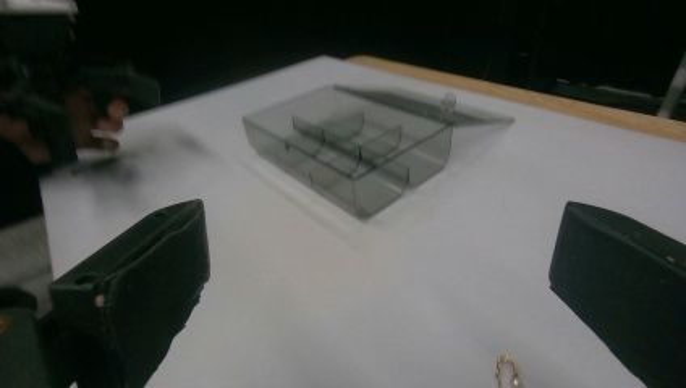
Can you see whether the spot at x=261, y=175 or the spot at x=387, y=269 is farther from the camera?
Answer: The spot at x=261, y=175 is more distant.
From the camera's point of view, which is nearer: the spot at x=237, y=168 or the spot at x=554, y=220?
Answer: The spot at x=554, y=220, by the look of it.
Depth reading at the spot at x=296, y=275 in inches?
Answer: It's roughly 9.9 inches from the lens.
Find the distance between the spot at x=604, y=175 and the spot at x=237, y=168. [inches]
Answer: About 13.9 inches apart.
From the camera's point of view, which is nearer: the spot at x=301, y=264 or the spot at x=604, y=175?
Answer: The spot at x=301, y=264 is in front.
